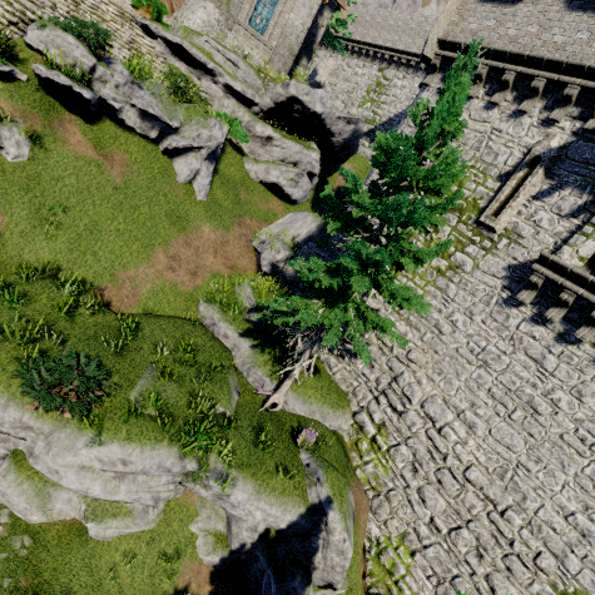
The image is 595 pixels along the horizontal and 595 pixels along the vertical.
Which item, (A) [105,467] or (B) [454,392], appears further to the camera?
(B) [454,392]

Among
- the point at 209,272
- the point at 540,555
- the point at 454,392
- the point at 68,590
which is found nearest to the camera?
the point at 68,590

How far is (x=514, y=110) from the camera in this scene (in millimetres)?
13388

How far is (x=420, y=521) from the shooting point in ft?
39.0

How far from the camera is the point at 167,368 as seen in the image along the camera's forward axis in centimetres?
1124

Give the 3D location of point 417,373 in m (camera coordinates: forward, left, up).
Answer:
(13.40, -3.93, -2.59)

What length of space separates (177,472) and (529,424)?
31.0 feet

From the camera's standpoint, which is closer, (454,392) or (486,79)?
(454,392)

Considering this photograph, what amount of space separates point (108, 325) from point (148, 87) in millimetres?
9515

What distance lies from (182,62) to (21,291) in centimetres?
1630

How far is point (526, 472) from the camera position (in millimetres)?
10915

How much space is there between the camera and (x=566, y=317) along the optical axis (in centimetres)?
1117

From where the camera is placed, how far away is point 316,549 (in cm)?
984

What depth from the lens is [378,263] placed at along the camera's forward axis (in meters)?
10.2

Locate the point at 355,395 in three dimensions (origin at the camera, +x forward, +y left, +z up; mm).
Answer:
(14239, -2019, -3548)

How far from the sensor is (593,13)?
39.7ft

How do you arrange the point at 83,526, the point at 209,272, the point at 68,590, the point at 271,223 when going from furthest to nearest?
the point at 271,223, the point at 209,272, the point at 83,526, the point at 68,590

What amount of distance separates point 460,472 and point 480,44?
11.0 meters

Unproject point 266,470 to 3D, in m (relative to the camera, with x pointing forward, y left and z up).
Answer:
(9.96, 0.83, -4.51)

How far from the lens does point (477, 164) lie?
45.3 feet

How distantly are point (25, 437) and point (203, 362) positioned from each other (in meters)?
5.27

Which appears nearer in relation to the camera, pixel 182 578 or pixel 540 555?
pixel 182 578

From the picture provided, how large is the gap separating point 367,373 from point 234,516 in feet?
22.1
